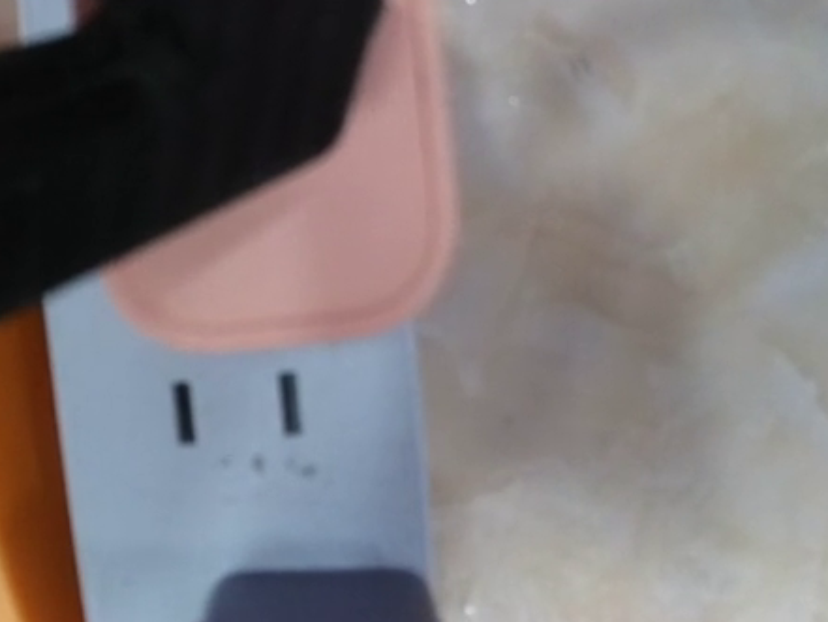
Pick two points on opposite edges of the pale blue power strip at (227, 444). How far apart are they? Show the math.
Real size ≈ 4.4 cm
Edges: (65, 463), (421, 422)
Size in the image = sqrt((421 - 65)^2 + (463 - 422)^2) = 358 px
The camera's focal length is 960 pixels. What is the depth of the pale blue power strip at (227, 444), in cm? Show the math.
Depth = focal length * real size / size in the image = 960 * 4.4 / 358 = 11.8 cm
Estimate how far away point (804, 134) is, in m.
0.132
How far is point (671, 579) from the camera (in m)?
0.138
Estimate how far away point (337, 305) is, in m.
0.073
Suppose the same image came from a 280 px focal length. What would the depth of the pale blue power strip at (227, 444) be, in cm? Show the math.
Depth = focal length * real size / size in the image = 280 * 4.4 / 358 = 3.4 cm
